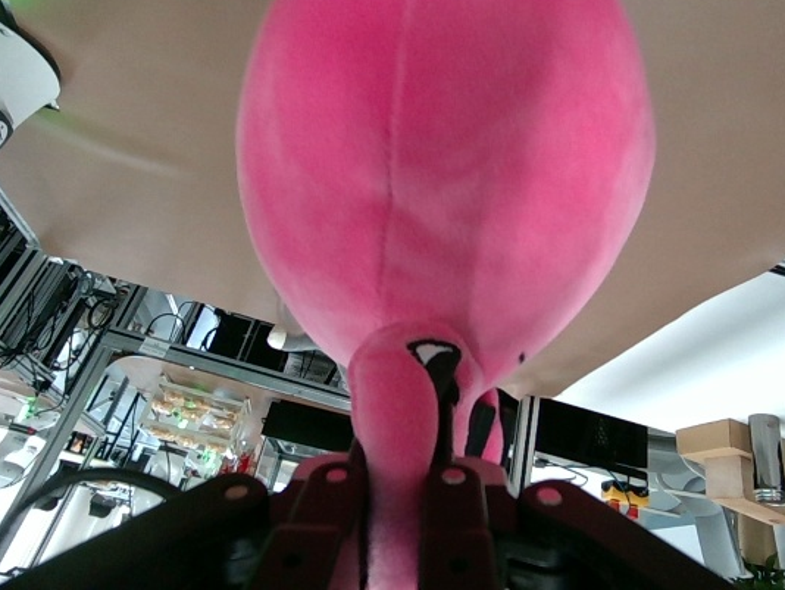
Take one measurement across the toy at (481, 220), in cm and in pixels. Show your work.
True size: about 11.5 cm
Opposite edges: (277, 288), (651, 164)
Apparent size = sqrt((651 - 277)^2 + (288 - 164)^2) = 394 px
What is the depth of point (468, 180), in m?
0.15
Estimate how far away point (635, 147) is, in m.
0.17
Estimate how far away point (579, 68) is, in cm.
15.8
